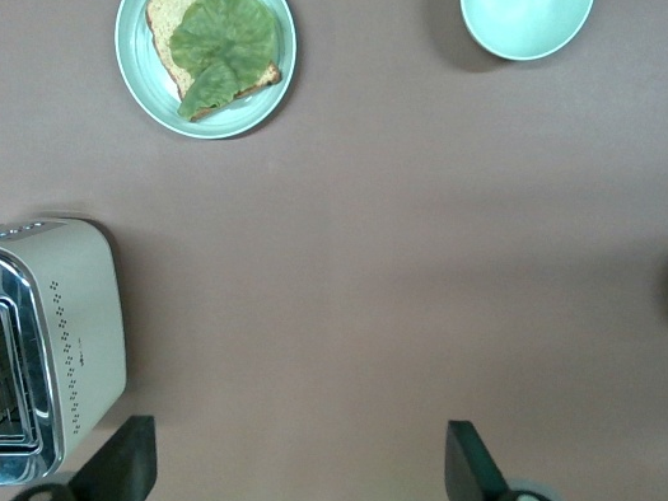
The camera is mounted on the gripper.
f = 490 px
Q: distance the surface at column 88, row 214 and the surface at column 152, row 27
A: 9.2 inches
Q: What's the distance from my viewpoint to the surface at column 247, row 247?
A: 24.1 inches
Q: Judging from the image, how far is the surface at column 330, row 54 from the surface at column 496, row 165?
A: 9.2 inches
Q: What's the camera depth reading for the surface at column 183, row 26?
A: 20.9 inches
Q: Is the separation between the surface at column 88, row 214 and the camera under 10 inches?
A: Nope
